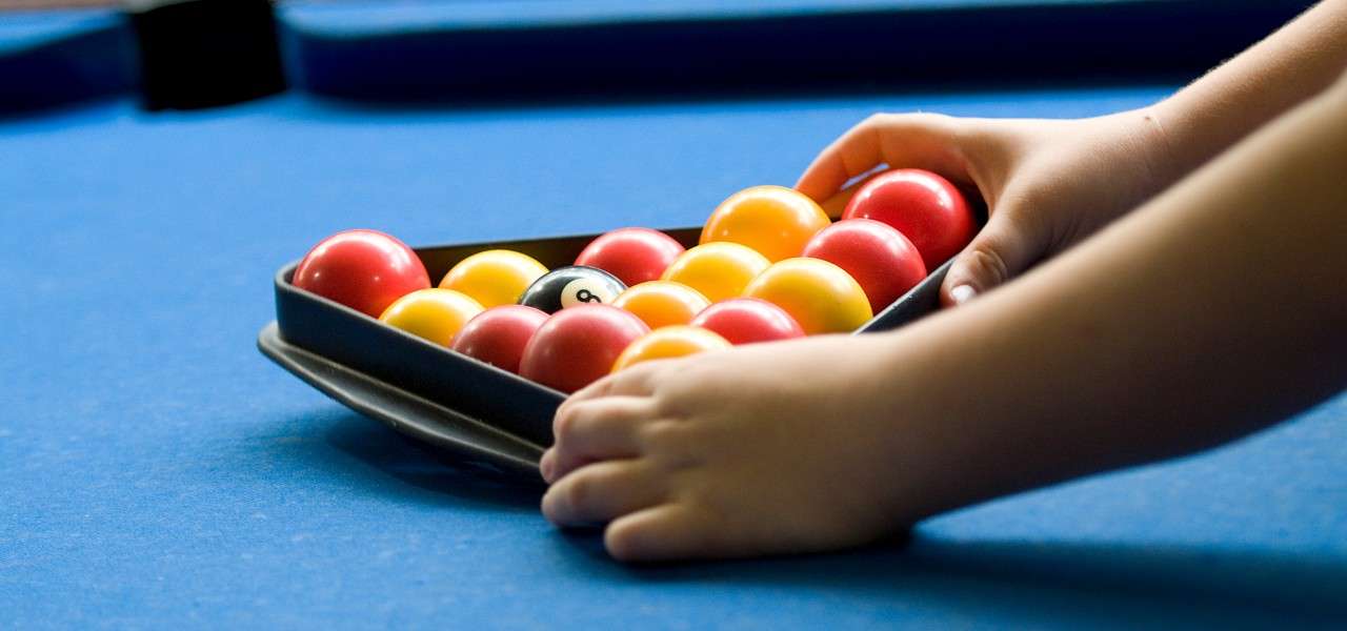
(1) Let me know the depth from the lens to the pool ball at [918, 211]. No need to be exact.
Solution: 1008 mm.
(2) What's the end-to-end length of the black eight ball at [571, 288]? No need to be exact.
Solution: 41 mm.
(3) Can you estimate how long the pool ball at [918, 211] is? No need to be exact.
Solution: 50 mm.
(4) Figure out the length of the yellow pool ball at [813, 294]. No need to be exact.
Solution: 47 mm.
